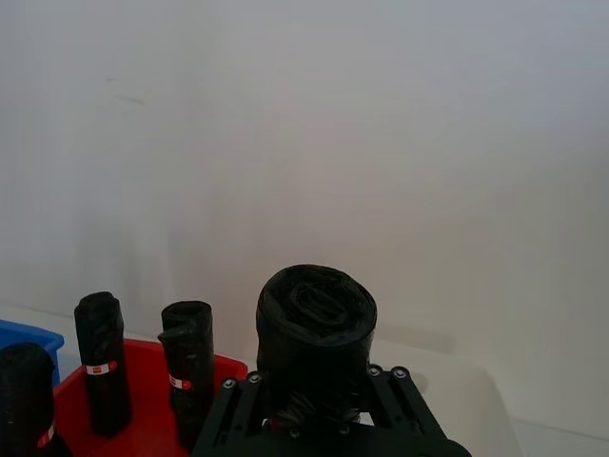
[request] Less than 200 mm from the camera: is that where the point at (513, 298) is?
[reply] no
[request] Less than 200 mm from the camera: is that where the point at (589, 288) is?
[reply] no
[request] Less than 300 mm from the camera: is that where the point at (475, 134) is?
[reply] no
